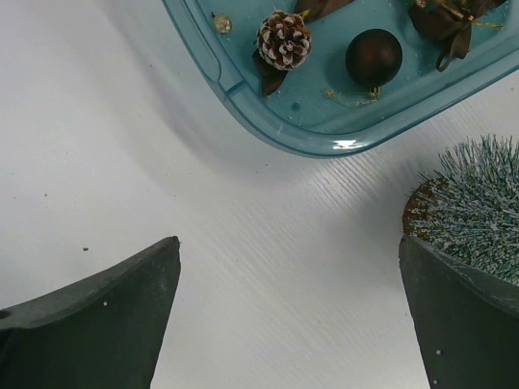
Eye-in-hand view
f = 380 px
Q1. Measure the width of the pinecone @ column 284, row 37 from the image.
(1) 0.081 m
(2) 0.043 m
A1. (2)

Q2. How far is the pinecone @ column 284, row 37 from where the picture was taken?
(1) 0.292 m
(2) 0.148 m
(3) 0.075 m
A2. (1)

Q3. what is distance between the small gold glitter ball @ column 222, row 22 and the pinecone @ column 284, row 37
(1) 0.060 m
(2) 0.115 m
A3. (1)

